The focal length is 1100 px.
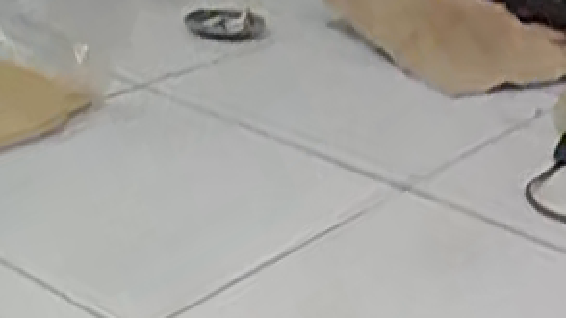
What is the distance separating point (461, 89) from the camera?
58.23 inches

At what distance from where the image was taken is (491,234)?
1093 millimetres

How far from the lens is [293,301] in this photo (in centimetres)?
96.0

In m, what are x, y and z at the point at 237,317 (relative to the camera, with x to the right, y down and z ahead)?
(-0.039, 0.135, 0.936)

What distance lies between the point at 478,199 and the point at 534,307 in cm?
16.1

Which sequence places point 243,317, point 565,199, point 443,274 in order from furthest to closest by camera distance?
point 565,199
point 443,274
point 243,317

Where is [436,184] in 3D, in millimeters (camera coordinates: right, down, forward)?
(161, 26, 1163)

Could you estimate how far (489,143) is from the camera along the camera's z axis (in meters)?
1.296

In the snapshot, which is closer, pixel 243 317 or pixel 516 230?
pixel 243 317

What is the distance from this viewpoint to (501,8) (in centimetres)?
169.6

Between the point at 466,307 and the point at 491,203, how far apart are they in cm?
17.3

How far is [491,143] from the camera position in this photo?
129.9 cm

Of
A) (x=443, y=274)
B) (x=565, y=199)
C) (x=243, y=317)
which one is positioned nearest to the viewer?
(x=243, y=317)

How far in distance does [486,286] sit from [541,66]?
23.46 inches

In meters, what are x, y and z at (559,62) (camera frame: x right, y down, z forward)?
(0.380, -0.132, 1.525)

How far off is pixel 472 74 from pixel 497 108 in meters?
0.083

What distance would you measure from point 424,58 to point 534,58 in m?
0.155

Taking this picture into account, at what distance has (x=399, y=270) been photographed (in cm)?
102.8

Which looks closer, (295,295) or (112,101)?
(295,295)

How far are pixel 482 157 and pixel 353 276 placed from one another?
315 mm

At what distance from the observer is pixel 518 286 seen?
103.5 cm

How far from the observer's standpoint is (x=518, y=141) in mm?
1305
